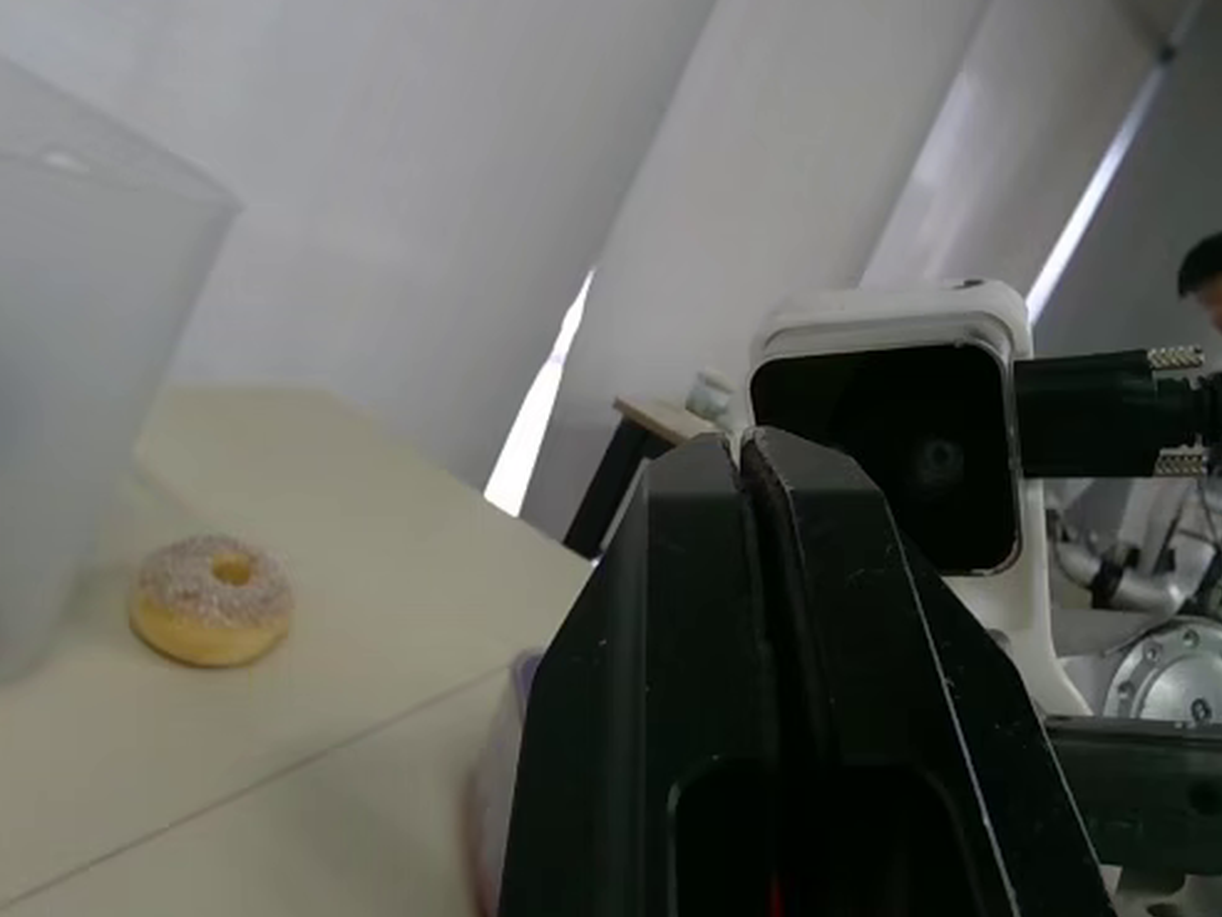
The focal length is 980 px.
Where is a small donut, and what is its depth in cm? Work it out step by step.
Pixel: (212, 600)
Endpoints: (135, 588), (289, 614)
Apparent size = √((289 - 135)² + (614 - 588)²) = 156 px
Real size ≈ 7.3 cm
Depth = focal length × real size / apparent size = 980 × 7.3 / 156 = 45.9 cm
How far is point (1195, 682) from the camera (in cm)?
24.1
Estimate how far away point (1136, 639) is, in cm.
24.3
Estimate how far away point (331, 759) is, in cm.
44.4
